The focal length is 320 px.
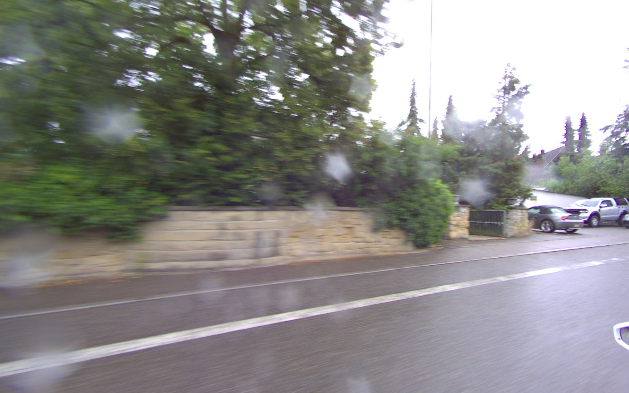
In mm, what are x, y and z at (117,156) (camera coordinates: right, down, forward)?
(-3560, -723, 5747)

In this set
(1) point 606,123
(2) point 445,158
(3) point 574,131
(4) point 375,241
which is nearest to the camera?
(2) point 445,158

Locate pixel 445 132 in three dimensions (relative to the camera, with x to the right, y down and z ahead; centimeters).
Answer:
(720, -360, 1807)

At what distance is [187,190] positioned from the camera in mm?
6007

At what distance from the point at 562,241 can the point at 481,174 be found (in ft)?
17.3

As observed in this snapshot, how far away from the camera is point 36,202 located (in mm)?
4783

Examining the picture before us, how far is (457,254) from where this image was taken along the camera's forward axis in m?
8.36

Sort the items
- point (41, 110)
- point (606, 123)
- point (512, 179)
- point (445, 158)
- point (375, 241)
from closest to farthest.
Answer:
point (41, 110), point (445, 158), point (375, 241), point (512, 179), point (606, 123)

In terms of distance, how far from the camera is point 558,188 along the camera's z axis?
91.0 feet

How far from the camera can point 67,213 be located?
5033 mm

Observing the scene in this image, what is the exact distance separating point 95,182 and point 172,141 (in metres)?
1.42

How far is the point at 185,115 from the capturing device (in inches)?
229

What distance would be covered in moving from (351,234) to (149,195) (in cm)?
454

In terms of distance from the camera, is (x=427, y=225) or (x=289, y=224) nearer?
(x=289, y=224)

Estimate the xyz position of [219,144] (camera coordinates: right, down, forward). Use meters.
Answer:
(-1.82, -0.97, 5.98)

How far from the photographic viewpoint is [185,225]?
19.3ft

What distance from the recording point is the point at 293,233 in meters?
7.26

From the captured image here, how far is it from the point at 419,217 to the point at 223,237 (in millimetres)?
5084

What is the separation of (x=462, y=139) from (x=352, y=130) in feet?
42.3

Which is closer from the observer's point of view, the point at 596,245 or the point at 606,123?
the point at 596,245

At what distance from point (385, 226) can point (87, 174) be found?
6473mm

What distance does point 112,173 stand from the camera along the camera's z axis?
18.3ft

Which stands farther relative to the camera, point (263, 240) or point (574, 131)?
point (574, 131)
